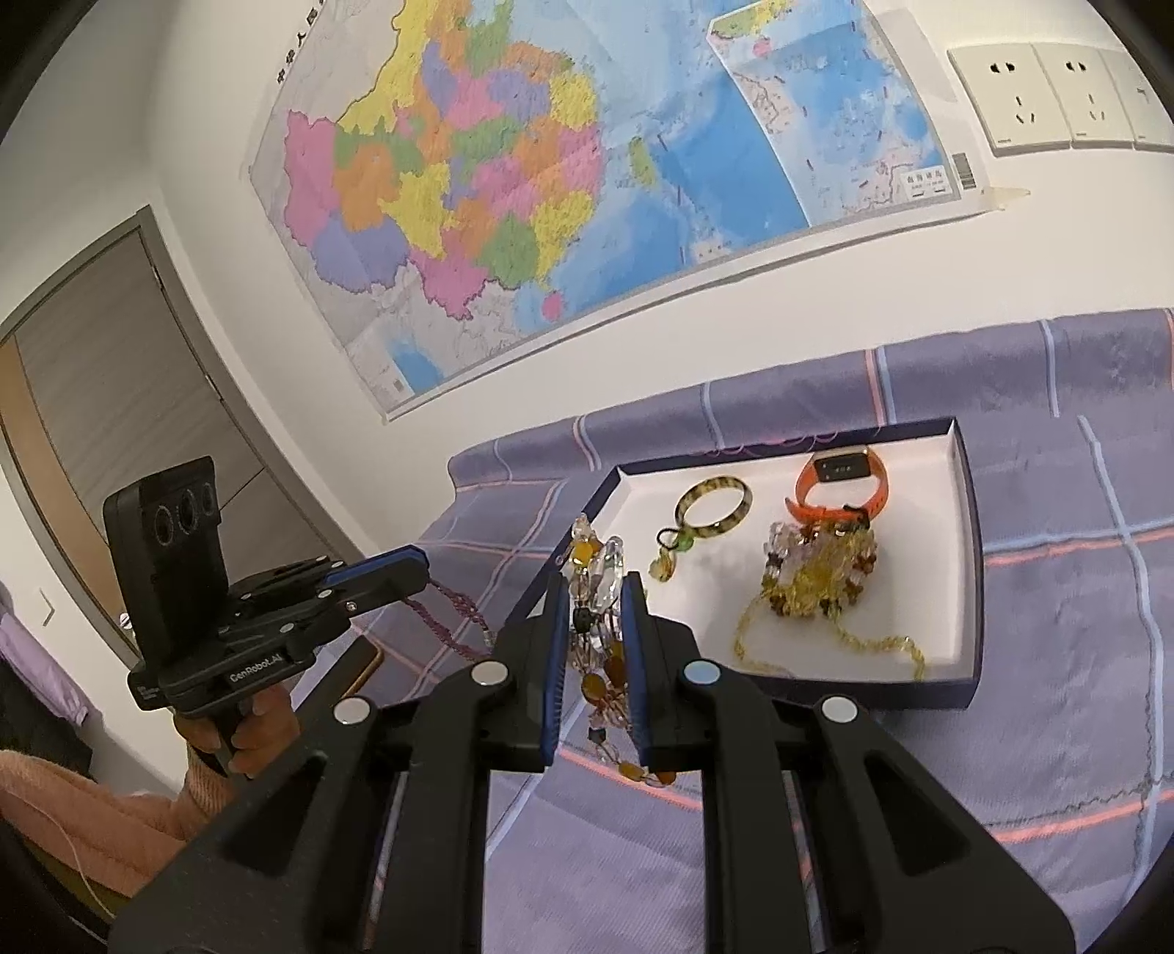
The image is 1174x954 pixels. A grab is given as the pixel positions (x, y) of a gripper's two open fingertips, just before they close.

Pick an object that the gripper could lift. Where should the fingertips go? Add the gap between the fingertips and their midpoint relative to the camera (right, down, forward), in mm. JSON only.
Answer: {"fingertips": [[779, 502], [900, 498]], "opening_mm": 89, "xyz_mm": [164, 18, 268]}

